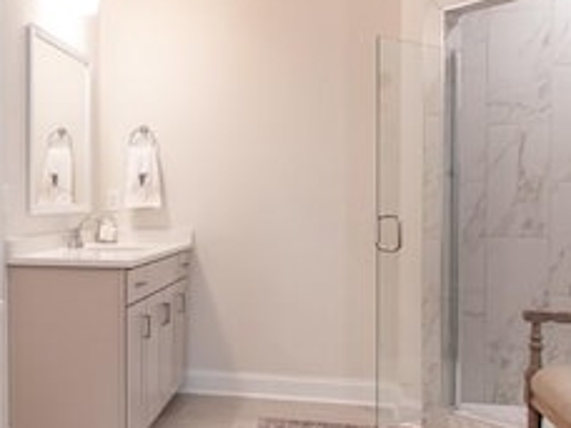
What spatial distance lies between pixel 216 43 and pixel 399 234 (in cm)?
148

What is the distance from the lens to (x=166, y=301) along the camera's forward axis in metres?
3.70

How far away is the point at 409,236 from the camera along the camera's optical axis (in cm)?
400

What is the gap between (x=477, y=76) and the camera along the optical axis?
173 inches

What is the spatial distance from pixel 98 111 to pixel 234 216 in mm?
1014

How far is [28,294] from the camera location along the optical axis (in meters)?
2.96

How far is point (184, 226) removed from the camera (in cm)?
436

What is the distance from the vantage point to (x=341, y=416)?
405cm

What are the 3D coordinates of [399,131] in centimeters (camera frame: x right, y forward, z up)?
(52, 392, 41)

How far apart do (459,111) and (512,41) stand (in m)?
0.58

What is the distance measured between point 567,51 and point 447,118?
931 millimetres

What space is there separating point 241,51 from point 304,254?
1.21 meters

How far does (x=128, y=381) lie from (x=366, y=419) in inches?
58.8

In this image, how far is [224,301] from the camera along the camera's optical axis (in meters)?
4.34

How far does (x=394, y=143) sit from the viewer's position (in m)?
3.88

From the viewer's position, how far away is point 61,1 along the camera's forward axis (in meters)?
3.59

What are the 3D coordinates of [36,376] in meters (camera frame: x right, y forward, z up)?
(-1.05, 2.98, -0.70)

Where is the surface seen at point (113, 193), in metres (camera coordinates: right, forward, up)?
(-1.02, 4.27, 0.12)
